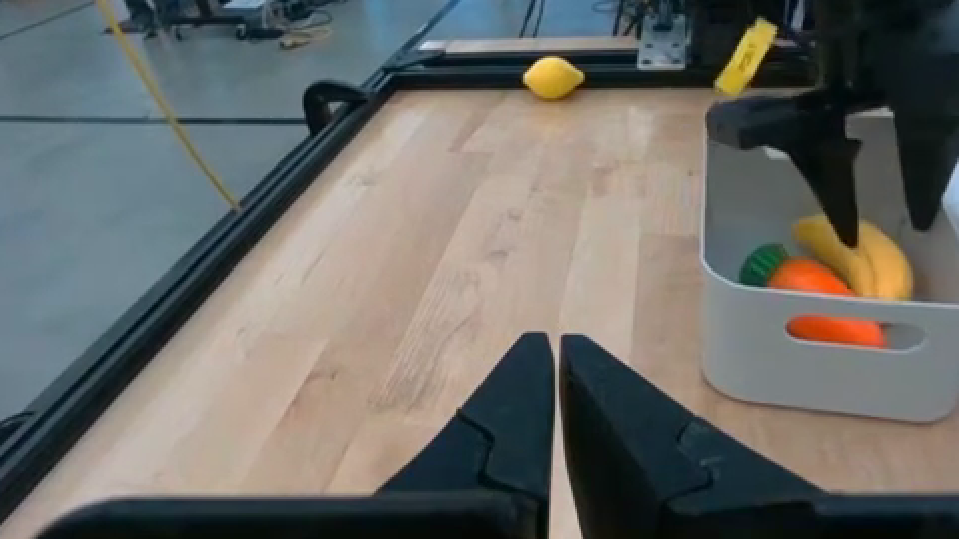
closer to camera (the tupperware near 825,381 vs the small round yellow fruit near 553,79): tupperware
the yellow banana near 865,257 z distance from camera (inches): 15.0
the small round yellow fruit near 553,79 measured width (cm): 5.1
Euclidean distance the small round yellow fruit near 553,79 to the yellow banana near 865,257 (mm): 403
